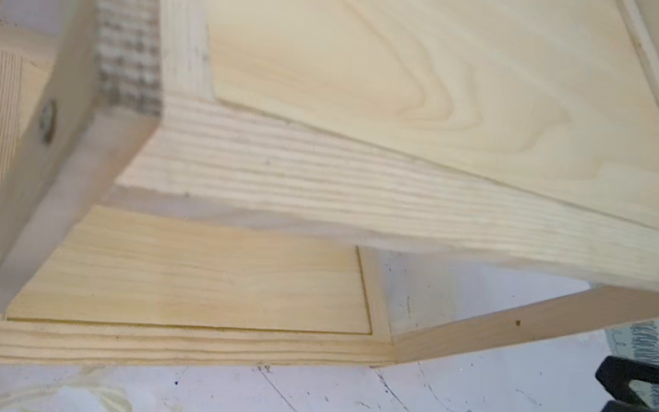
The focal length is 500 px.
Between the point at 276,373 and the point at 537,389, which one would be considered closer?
the point at 276,373

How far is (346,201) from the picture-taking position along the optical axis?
0.107 metres

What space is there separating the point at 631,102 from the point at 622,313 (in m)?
0.112

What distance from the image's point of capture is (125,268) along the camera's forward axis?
0.869 ft

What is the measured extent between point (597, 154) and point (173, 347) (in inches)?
8.15

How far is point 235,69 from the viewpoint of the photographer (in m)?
0.100

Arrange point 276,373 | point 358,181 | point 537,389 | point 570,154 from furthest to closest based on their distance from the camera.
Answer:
point 537,389 → point 276,373 → point 570,154 → point 358,181

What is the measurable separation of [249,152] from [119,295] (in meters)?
0.202

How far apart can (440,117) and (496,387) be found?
417 millimetres

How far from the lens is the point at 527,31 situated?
214mm

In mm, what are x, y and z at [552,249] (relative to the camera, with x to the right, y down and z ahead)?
(58, 12, 159)

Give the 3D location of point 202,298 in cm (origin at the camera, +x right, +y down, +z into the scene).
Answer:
(-7.8, 5.2, 29.5)

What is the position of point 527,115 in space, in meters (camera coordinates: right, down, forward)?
(0.060, -0.027, 0.188)

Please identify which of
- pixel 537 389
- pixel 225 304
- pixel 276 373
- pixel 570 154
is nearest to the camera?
pixel 570 154

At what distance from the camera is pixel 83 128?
0.059m

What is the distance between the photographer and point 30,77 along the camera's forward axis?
26.0cm

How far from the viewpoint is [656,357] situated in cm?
73.9

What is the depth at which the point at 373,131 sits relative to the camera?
12.5 cm

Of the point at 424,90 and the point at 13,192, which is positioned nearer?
the point at 13,192

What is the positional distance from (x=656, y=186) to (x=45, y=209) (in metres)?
0.241

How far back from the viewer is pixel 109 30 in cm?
5.9

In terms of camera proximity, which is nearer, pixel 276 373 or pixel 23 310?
pixel 23 310

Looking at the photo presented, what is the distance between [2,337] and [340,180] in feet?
0.629
